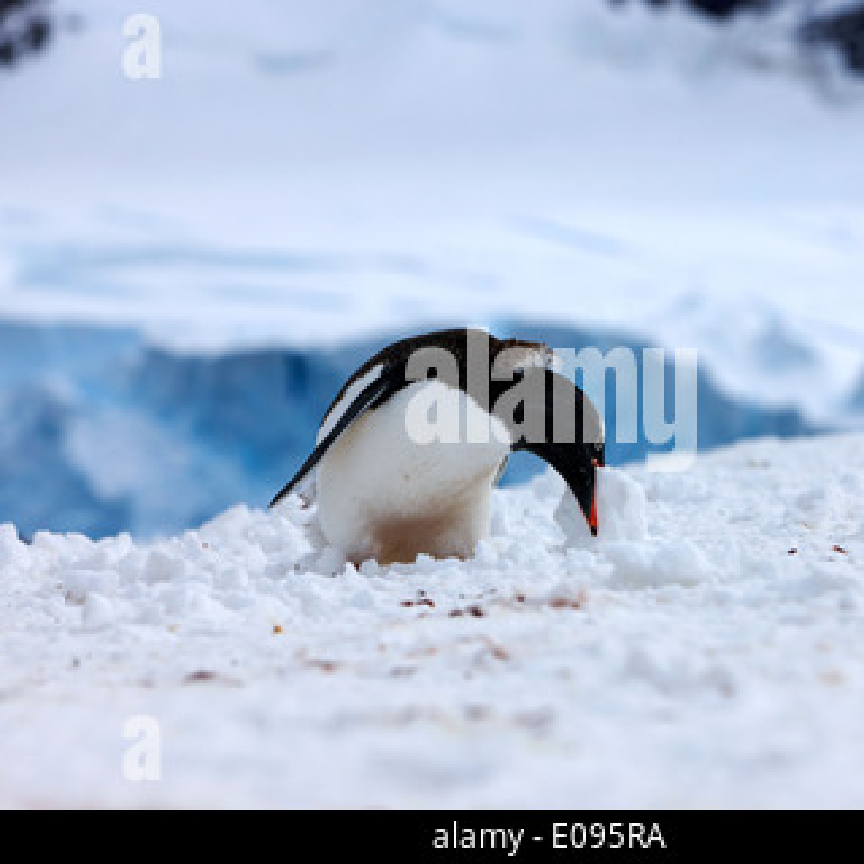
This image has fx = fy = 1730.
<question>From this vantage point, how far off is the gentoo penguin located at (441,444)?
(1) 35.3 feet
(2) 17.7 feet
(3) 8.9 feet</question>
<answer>3</answer>
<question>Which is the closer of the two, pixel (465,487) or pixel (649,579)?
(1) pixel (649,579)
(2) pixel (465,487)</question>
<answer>1</answer>
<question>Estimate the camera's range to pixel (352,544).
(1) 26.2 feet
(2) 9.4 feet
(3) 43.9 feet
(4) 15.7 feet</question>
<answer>2</answer>
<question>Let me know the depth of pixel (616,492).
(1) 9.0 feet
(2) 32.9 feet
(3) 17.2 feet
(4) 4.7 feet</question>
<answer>1</answer>
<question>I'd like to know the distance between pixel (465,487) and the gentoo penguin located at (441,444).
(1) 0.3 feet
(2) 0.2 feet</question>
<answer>1</answer>
